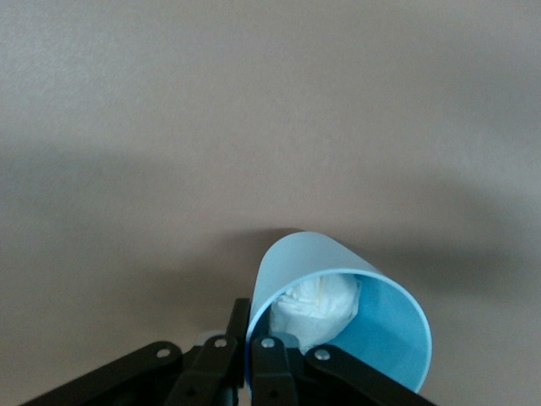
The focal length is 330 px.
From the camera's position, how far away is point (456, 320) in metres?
0.232

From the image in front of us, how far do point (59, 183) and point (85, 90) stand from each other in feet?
0.176

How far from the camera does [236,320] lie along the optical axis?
0.139m

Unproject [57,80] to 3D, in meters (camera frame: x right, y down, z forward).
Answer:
(-0.117, -0.068, 0.176)

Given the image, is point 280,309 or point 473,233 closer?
point 280,309

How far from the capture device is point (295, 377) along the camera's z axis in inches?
4.25

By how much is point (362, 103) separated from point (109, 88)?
0.483 ft

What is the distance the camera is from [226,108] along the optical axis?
0.191 m

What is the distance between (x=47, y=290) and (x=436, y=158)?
0.834 ft

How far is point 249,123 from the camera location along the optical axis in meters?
0.194

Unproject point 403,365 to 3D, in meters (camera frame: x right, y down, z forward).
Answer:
(0.056, 0.069, 0.141)

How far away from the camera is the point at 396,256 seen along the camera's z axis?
21.8cm

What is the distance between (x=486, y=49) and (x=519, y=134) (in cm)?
6.1

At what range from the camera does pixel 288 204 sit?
203mm

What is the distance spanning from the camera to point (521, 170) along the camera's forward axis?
8.78 inches

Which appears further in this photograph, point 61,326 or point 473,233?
point 473,233

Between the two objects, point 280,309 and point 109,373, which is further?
point 280,309
